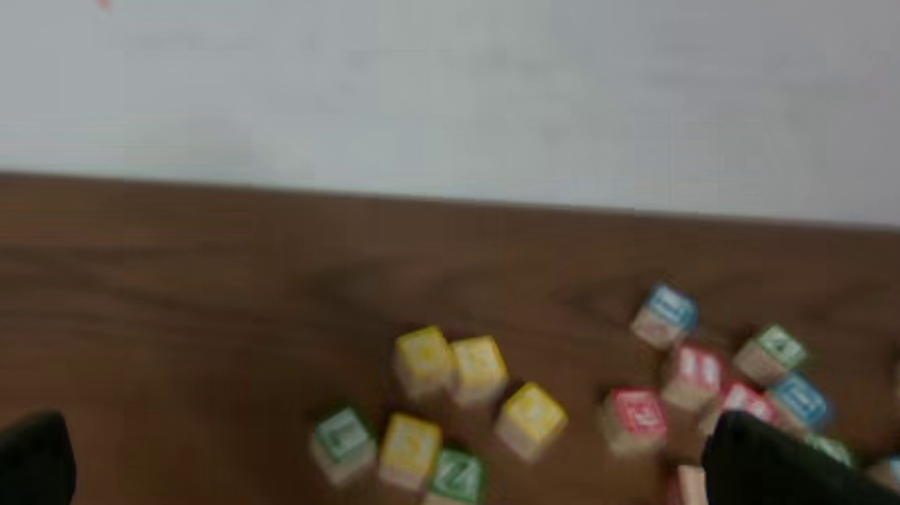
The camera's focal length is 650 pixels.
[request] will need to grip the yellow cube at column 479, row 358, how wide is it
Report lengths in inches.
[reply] 1.4 inches, roughly.
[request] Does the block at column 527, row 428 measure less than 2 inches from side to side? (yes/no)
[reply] Yes
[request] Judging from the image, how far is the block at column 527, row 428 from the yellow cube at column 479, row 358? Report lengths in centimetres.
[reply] roughly 5.5 centimetres
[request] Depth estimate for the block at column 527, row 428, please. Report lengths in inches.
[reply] 15.9 inches, roughly.
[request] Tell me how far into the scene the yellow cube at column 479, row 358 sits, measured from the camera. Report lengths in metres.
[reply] That's 0.435 metres.
